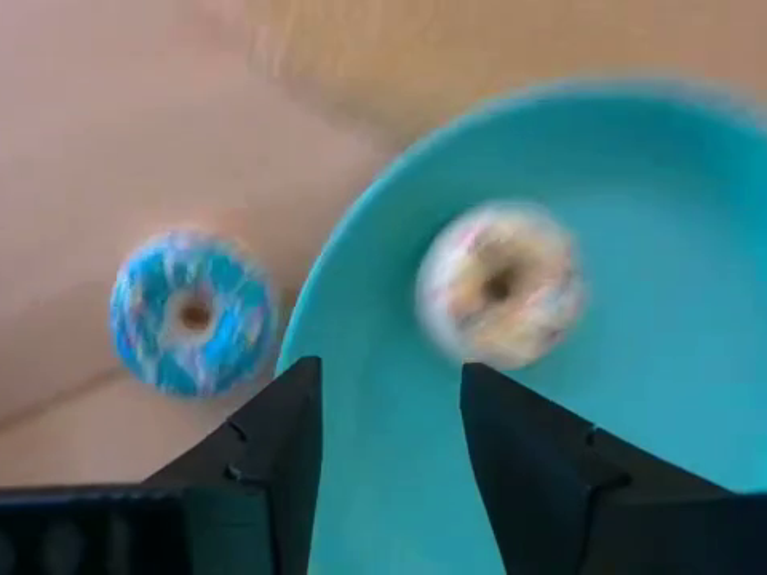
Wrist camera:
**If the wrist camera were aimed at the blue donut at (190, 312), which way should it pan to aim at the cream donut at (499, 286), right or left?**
Right

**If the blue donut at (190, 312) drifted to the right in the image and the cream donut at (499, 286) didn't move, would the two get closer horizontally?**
Yes

